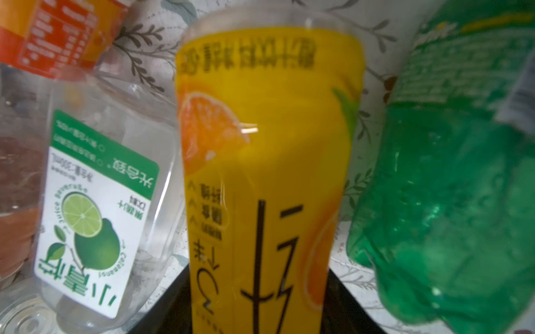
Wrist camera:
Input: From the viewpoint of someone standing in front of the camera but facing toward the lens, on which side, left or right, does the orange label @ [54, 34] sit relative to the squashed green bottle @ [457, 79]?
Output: Right.
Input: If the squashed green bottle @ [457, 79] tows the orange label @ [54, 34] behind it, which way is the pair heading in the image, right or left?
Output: Right.
